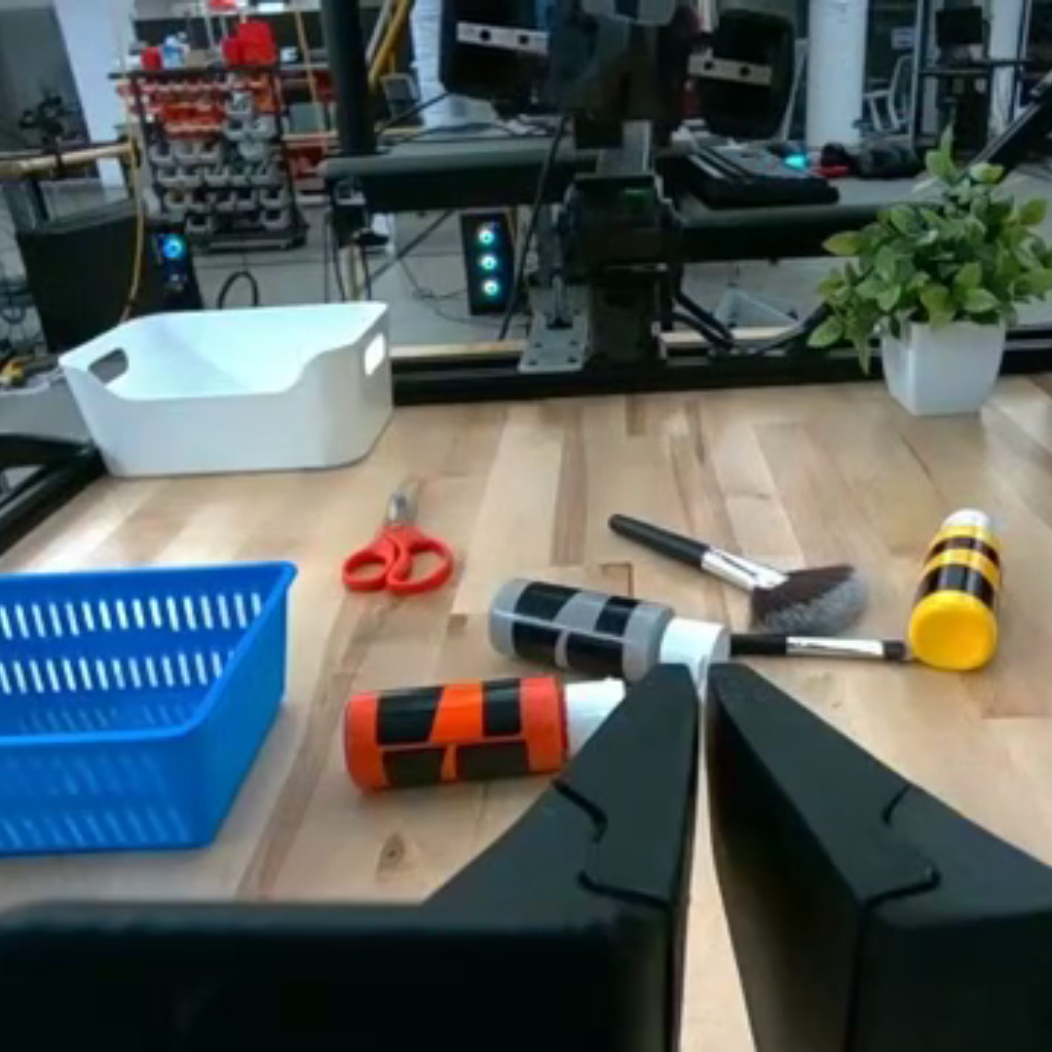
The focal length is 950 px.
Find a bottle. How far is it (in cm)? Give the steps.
Position in the image: (954, 603)
Edges: (919, 590), (997, 590)
Apparent size = 997 - 919 = 78 px
Physical size ≈ 3.3 cm
Distance = focal length × physical size / apparent size = 950 × 3.3 / 78 = 40.2 cm
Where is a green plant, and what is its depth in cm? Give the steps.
Position in the image: (954, 261)
Edges: (858, 353), (1031, 200)
Apparent size = √((1031 - 858)² + (353 - 200)²) = 231 px
Physical size ≈ 14.7 cm
Distance = focal length × physical size / apparent size = 950 × 14.7 / 231 = 60.5 cm
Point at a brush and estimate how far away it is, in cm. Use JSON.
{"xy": [805, 600], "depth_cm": 41.8}
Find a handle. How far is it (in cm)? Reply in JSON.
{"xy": [682, 550], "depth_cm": 48.2}
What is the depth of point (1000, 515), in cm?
51.3
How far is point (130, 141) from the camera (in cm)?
438.7
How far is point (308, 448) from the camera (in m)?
0.620
